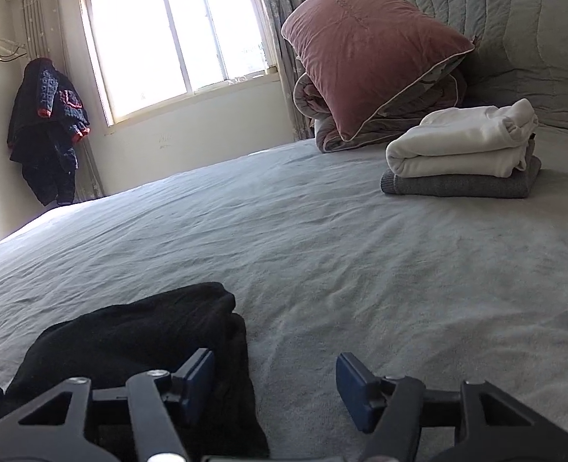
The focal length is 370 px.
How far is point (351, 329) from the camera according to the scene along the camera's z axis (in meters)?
0.203

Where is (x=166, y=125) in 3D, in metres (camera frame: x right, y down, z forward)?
(-0.874, -0.815, 2.609)

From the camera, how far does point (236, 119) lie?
2.613 metres

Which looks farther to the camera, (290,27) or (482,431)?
(290,27)

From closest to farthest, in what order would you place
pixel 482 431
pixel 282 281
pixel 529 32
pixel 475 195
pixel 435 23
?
pixel 482 431
pixel 282 281
pixel 475 195
pixel 529 32
pixel 435 23

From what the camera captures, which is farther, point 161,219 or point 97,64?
point 97,64

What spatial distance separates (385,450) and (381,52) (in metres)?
0.887

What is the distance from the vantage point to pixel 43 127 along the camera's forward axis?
2159 millimetres

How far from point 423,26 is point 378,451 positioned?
2.982 feet

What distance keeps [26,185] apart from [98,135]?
0.703 meters

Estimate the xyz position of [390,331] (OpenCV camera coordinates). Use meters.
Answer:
(0.058, 0.054, 0.190)

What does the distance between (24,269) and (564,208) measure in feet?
2.948

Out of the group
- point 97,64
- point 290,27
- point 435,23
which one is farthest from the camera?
point 97,64

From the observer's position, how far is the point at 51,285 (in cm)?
46.8

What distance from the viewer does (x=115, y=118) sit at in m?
2.657

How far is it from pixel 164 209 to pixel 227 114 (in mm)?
1965

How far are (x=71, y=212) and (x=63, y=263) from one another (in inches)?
46.64

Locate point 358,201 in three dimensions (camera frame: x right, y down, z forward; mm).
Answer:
(98, -40, 480)

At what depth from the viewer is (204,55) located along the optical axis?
2592 millimetres

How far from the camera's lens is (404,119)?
0.985m

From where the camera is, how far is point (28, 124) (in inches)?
82.17

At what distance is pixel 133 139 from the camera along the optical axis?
8.623 feet
